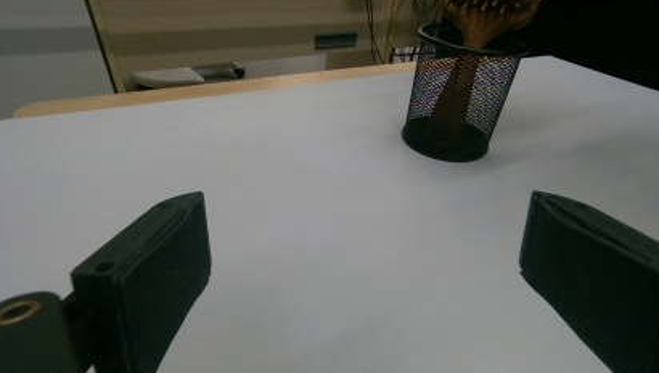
Which one is closer up, the point at 489,206 or the point at 49,137? The point at 489,206 and the point at 49,137 differ in depth, and the closer of them is the point at 489,206.
The point at 534,177 vs the point at 63,230: is the first one nearer the camera? Reply YES or NO. NO
Estimate how far from the lens the point at 598,285 is. The point at 598,285 has a depth from the camera of 71 mm.
From where the camera stands, is the point at 261,216 or the point at 130,259 closer? Out of the point at 261,216 and the point at 130,259, closest to the camera is the point at 130,259.
The point at 534,177 is how far from the point at 261,216? The direct distance between the point at 261,216 and the point at 534,177 works out to 233 mm.
